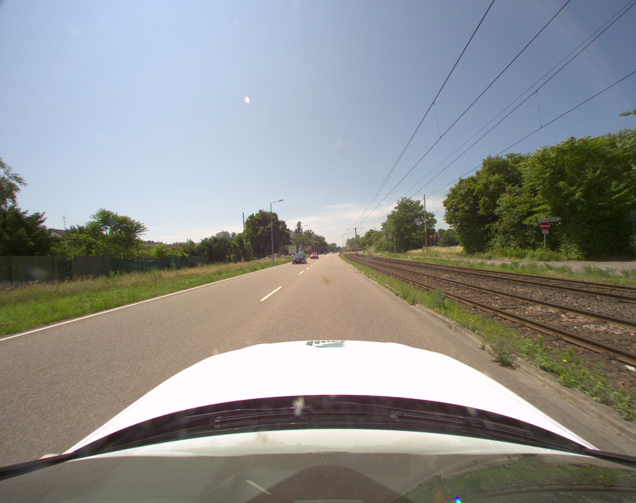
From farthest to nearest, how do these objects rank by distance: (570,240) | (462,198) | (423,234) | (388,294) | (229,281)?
(423,234)
(462,198)
(570,240)
(229,281)
(388,294)

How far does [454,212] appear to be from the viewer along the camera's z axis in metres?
30.5

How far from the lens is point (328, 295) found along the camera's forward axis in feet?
27.7

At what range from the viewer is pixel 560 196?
1767 centimetres

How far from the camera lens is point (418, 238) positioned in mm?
49786

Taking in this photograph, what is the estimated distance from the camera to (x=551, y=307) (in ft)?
18.7

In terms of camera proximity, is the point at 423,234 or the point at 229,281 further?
the point at 423,234

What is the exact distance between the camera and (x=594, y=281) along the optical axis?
28.3ft

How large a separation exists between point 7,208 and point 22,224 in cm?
735

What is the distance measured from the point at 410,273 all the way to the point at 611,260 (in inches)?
555

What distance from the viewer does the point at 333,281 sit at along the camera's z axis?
480 inches

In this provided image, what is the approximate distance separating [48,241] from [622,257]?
132ft

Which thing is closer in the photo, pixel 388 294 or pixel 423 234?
pixel 388 294

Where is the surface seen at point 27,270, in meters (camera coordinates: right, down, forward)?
(-17.75, 1.22, 14.32)

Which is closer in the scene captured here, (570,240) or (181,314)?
(181,314)

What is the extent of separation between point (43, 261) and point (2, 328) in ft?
48.3

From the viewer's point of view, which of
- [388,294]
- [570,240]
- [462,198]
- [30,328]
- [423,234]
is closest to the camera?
[30,328]

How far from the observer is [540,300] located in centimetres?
599

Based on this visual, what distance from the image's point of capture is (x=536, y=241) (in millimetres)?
20020

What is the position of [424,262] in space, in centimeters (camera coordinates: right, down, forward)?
(1034, 122, 2419)

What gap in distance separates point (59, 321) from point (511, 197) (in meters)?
29.6

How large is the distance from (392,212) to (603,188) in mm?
40181

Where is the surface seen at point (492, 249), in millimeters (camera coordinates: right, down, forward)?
(18540, -54, 25991)
